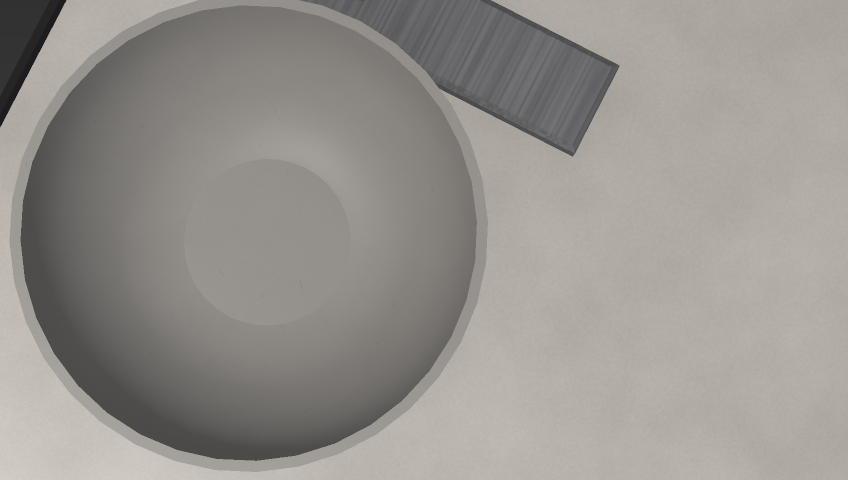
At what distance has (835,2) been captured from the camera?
0.476 meters

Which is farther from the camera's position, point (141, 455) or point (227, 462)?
point (141, 455)

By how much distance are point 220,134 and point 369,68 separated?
0.185 feet

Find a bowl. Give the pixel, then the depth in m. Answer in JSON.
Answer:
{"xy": [248, 233], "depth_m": 0.468}

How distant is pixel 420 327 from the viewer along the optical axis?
1.460ft

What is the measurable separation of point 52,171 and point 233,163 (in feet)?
0.193

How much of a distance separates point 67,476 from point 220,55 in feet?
0.446

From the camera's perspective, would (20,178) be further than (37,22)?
No

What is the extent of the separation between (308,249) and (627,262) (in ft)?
0.320

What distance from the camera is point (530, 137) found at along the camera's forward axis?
0.474m

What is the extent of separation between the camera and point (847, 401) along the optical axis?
1.537ft

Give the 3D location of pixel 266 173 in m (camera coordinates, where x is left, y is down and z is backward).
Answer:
(0.048, -0.020, -0.469)

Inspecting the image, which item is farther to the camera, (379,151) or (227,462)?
(379,151)

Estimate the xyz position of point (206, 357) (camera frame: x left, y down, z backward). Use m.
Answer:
(0.065, 0.035, -0.461)

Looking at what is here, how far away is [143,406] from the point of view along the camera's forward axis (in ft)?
1.427

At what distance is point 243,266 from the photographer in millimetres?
468

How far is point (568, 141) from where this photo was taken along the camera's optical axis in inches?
18.18

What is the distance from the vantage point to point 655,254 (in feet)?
1.547
